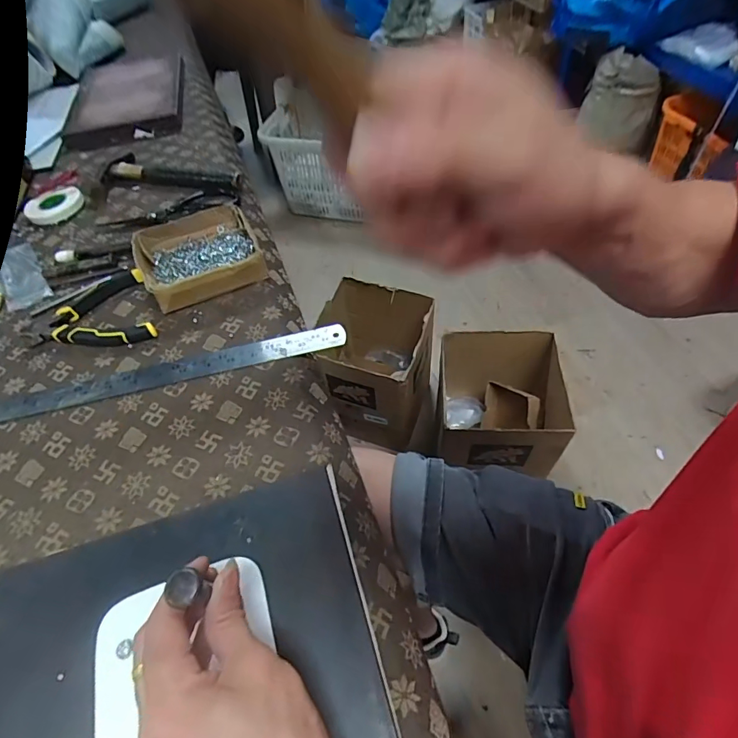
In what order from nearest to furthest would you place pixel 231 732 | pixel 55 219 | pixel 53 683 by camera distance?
pixel 231 732 → pixel 53 683 → pixel 55 219

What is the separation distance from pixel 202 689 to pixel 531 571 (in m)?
0.349

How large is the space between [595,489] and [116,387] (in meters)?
1.095

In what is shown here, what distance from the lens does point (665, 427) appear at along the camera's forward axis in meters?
1.152

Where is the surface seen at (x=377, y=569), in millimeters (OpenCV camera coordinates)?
(7, 158, 350)

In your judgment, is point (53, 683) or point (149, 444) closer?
point (53, 683)

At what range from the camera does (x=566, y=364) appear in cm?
136.8

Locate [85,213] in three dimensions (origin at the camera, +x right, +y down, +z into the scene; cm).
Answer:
(-40.5, -22.2, 63.6)

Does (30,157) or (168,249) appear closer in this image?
(168,249)

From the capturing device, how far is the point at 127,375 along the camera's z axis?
46.3cm

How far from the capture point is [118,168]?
686 millimetres

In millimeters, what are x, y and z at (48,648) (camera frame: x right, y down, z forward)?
(-227, 198, 315)

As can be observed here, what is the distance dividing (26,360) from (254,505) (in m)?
0.321

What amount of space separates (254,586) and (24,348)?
0.385 metres

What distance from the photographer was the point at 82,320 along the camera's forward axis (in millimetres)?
513

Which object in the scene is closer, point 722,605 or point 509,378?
point 722,605

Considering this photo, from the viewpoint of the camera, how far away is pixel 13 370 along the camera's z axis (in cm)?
47.6

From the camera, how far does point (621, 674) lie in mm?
319

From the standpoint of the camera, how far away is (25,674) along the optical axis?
0.307 meters

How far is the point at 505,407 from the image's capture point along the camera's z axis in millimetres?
975

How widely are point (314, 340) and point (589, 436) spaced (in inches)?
38.51

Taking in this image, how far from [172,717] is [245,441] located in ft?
0.738

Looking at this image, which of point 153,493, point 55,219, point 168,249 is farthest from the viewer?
point 55,219
